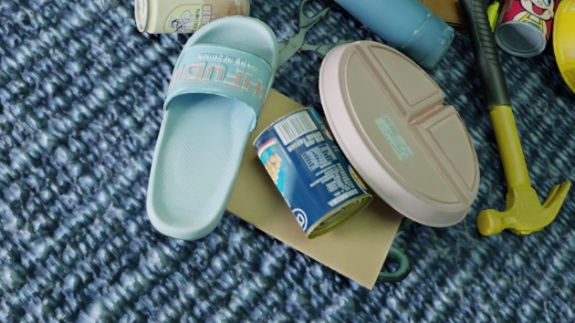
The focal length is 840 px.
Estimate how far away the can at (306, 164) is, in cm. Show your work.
Edge pixels: (276, 119), (342, 223)
Actual span ≈ 12.2 cm
Apparent span = √((342 - 276)² + (223 - 119)²) = 123 px
Depth = focal length × actual span / apparent span = 840 × 12.2 / 123 = 83.3 cm
